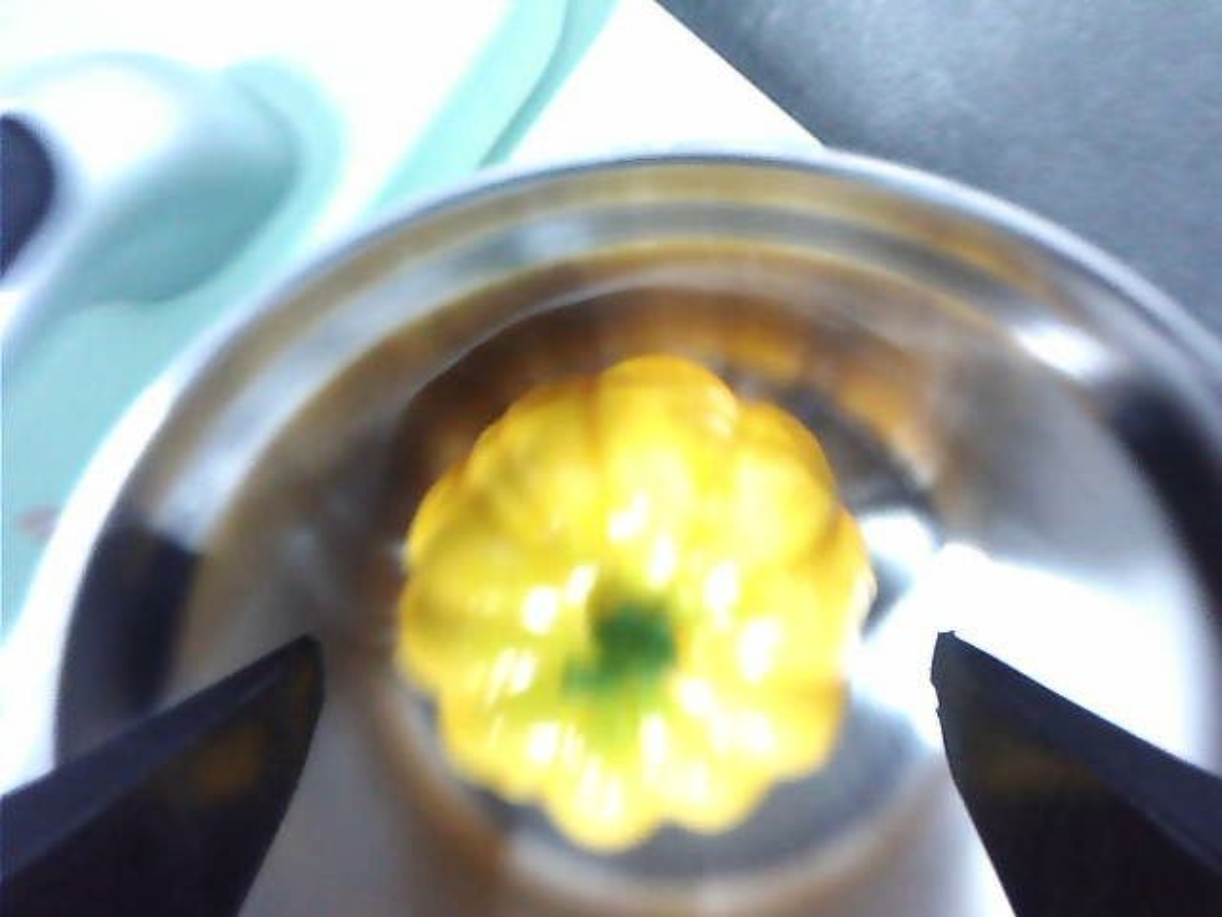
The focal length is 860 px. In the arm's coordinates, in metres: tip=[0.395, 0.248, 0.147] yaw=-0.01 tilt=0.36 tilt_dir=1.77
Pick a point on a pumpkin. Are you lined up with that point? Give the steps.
Pumpkin: at (640, 598)
Where the gripper would land: (635, 652)
Gap right in the picture ≈ 0.001 m
Gap up in the picture ≈ 0.008 m
Picture right, in the arm's axes = (cos(yaw), sin(yaw)) = (cos(-0.01), sin(-0.01)) = (1.000, -0.010)
Picture up, in the arm's axes = (-sin(yaw), cos(yaw)) = (0.010, 1.000)
Move = gap right × picture right + gap up × picture up = 0.001 × (1.000, -0.010) + 0.008 × (0.010, 1.000) = (0.001, 0.008) m
Goal = tip + move = (0.395, 0.248) + (0.001, 0.008) = (0.396, 0.256) m
Distance to move = √(0.001² + 0.008²) = 0.008 m
Lined up (within 0.02 m)? 0.008 < 0.02, so yes
